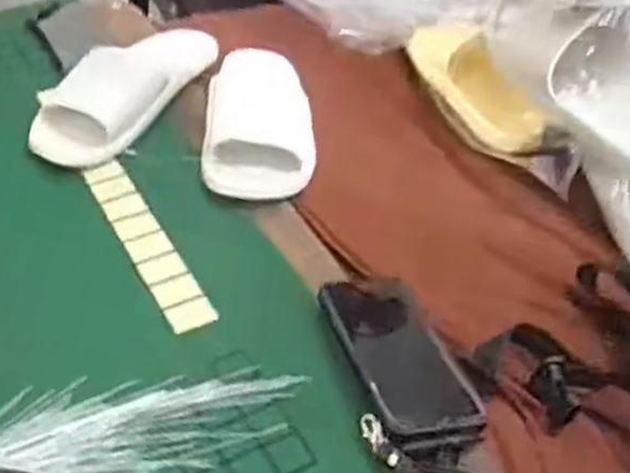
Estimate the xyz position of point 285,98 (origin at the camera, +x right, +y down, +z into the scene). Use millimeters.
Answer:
(-31, -145, 892)

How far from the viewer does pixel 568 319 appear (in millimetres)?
733

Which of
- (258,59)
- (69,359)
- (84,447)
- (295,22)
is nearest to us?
(84,447)

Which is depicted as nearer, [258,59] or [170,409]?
[170,409]

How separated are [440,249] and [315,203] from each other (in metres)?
0.123

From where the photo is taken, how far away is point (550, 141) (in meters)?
0.880

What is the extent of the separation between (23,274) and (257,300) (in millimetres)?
216

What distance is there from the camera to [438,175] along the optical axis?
863 mm

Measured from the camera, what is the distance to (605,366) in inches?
26.84

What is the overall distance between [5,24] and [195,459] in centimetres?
69.4

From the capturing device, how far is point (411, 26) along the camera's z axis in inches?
43.32

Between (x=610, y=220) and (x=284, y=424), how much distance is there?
381 millimetres

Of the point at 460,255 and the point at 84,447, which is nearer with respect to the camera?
the point at 84,447

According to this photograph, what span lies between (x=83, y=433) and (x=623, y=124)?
56.6 centimetres

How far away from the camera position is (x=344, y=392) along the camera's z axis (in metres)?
0.637

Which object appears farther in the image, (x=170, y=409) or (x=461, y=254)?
(x=461, y=254)

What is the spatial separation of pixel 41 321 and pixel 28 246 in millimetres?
77

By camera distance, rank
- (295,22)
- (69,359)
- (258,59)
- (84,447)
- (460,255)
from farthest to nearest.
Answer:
1. (295,22)
2. (258,59)
3. (460,255)
4. (69,359)
5. (84,447)

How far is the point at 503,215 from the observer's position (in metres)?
0.824

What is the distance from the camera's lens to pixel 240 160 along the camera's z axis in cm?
81.0

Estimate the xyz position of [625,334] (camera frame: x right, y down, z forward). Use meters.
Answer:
(0.242, 0.076, 0.705)

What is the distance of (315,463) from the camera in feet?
1.972

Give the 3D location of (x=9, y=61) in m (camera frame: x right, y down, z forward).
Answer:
(-0.362, -0.207, 0.980)
